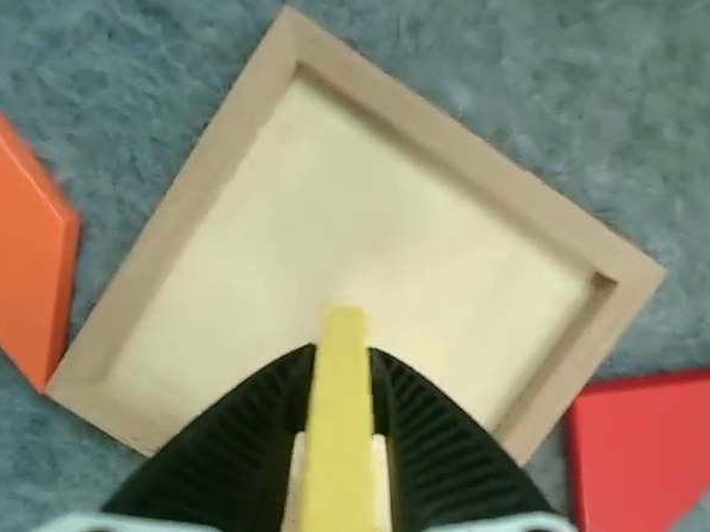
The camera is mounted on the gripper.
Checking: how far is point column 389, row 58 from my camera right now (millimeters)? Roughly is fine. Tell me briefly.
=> That's 143 mm.
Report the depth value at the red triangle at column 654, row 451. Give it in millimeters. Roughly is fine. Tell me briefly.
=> It's 150 mm away.
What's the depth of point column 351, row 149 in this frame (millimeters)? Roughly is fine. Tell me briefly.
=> 144 mm from the camera.
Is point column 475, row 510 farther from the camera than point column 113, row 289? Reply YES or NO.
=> NO.
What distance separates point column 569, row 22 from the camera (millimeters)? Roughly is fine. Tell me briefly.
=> I'd say 143 mm.
